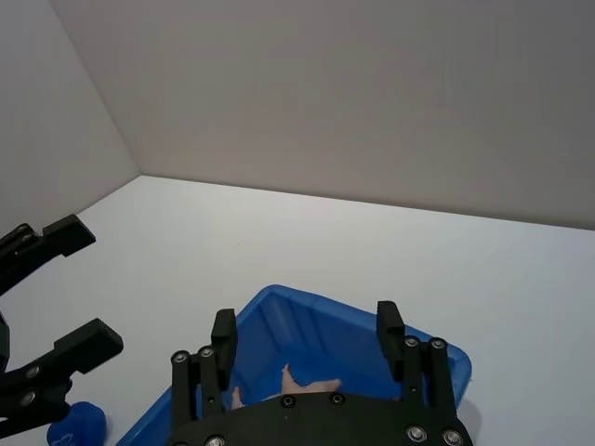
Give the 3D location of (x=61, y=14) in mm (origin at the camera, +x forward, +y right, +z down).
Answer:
(685, -442, -396)

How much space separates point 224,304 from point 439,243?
264 millimetres

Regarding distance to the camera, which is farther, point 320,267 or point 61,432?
point 320,267

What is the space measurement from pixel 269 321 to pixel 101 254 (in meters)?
0.42

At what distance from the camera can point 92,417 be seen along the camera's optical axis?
0.32 metres

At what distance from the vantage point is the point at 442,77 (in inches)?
15.06

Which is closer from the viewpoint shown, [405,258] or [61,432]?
[61,432]

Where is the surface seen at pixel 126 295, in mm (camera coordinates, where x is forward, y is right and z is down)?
(508, -235, 101)

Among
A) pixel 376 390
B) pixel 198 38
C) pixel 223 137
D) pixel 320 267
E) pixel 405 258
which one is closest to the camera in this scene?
pixel 376 390

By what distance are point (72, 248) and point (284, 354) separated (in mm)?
217

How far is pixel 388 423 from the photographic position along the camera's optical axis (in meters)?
0.10

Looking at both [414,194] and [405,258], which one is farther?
[414,194]

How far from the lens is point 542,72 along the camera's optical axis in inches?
12.96

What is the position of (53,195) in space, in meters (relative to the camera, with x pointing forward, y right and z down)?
(0.750, -0.500, -0.058)

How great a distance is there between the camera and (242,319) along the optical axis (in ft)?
1.01

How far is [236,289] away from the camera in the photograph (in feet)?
1.50

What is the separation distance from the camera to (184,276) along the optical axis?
1.668 ft

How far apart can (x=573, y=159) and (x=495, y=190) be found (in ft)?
0.26

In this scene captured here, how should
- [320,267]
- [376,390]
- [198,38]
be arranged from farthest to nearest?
[198,38], [320,267], [376,390]

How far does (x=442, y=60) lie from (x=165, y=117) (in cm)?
52.1

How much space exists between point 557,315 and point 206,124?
564 mm

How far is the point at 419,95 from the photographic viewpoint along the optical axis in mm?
407

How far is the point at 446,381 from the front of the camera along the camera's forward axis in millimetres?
138
